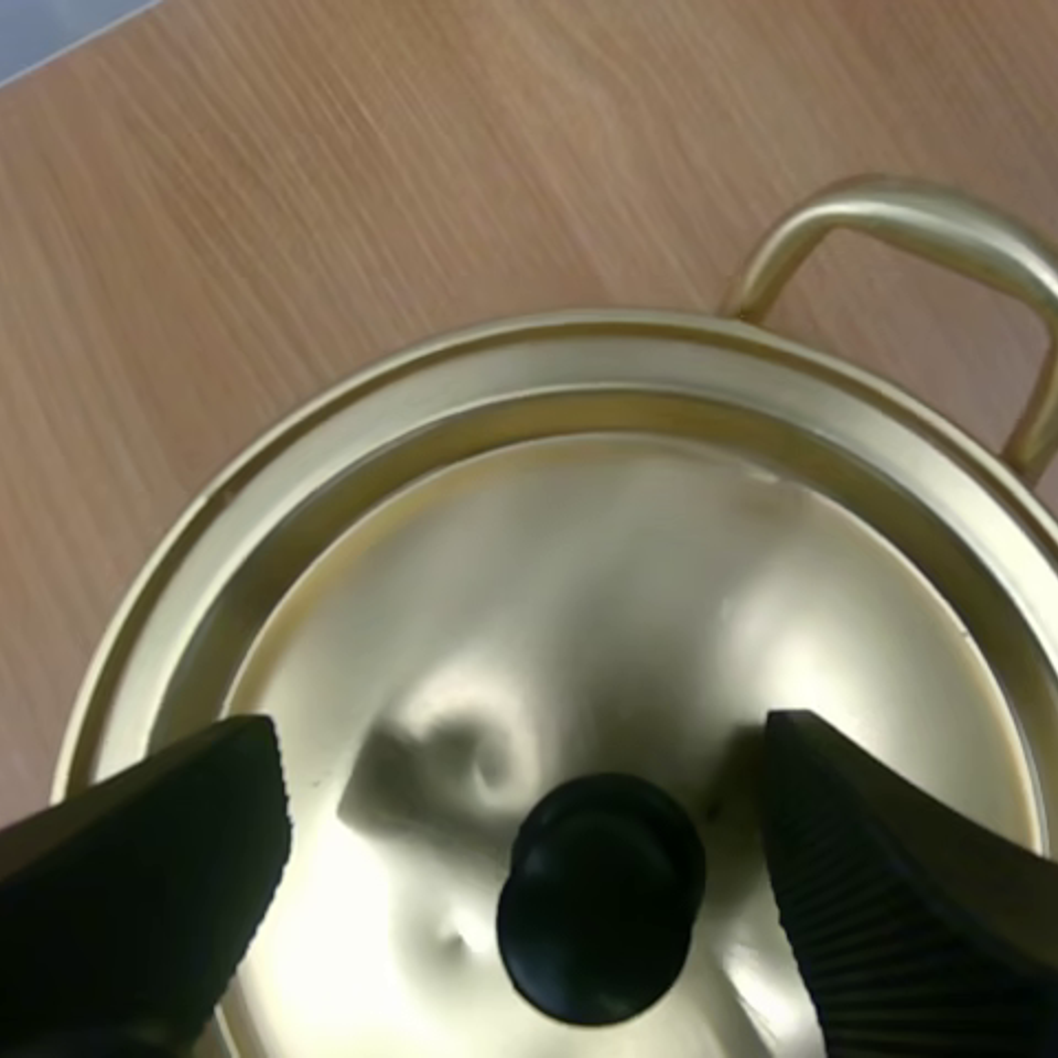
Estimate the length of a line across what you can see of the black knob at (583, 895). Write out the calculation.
Physical size ≈ 2.5 cm
Opposite edges: (508, 876), (692, 924)
Size in the image = √((692 - 508)² + (924 - 876)²) = 190 px
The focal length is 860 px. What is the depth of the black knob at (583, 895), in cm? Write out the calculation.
Depth = focal length · physical size / size in the image = 860 · 2.5 / 190 = 11.3 cm
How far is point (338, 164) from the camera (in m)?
0.229
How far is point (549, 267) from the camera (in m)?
0.220
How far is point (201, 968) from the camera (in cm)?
10.7
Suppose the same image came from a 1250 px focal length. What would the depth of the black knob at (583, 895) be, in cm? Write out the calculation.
Depth = focal length · physical size / size in the image = 1250 · 2.5 / 190 = 16.4 cm
